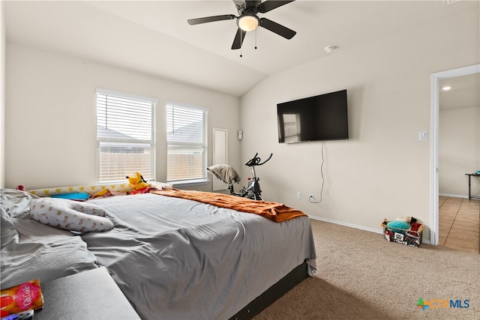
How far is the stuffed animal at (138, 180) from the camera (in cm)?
347.9
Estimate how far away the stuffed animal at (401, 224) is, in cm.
286.5
